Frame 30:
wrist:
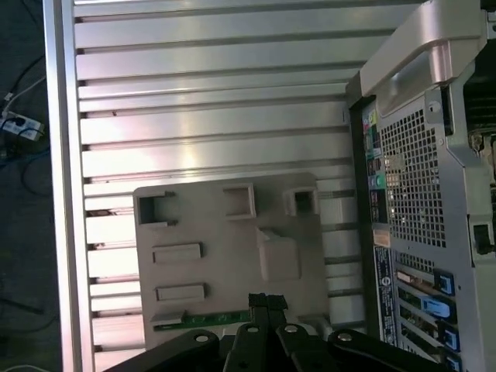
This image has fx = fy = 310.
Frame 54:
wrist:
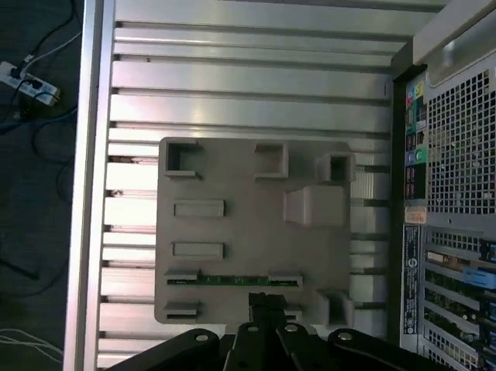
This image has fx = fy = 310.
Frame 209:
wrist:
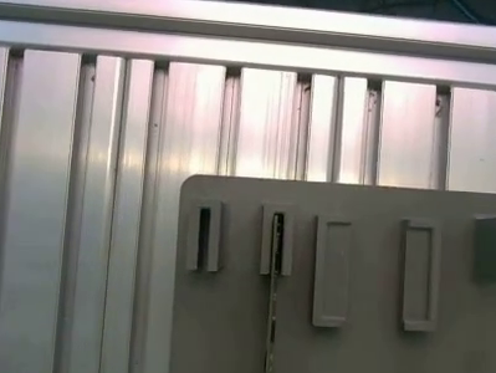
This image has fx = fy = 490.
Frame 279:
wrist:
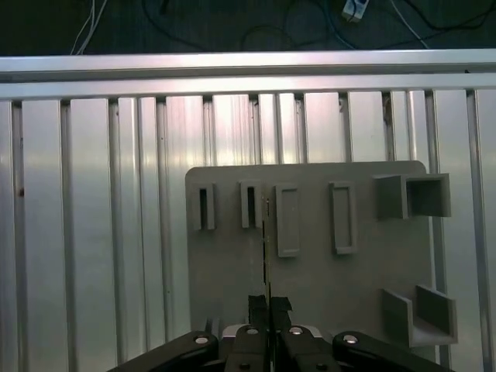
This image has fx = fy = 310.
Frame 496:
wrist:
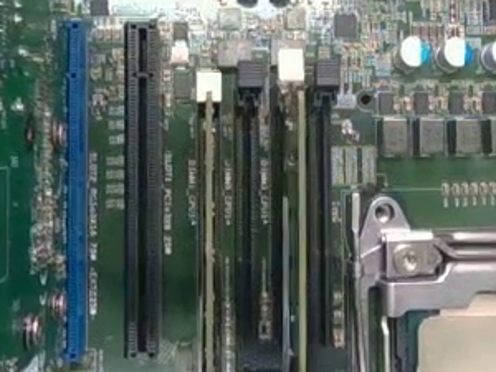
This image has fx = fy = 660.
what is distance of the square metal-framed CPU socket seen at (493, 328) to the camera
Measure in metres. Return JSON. {"result_m": 0.184}
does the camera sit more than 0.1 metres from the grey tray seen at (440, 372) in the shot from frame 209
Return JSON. {"result": true}
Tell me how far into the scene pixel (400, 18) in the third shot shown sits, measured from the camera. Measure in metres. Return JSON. {"result_m": 0.282}
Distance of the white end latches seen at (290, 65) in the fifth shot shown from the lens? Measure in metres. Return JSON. {"result_m": 0.166}
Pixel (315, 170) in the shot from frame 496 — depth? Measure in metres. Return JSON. {"result_m": 0.179}
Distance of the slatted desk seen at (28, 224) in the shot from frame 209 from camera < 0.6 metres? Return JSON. {"result": true}
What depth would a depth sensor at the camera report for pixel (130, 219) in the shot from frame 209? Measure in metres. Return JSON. {"result_m": 0.273}
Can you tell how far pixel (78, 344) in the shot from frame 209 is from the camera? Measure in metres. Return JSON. {"result_m": 0.265}
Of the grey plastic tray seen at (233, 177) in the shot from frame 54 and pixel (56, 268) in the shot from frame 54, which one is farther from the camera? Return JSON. {"result": "pixel (56, 268) in the shot from frame 54"}
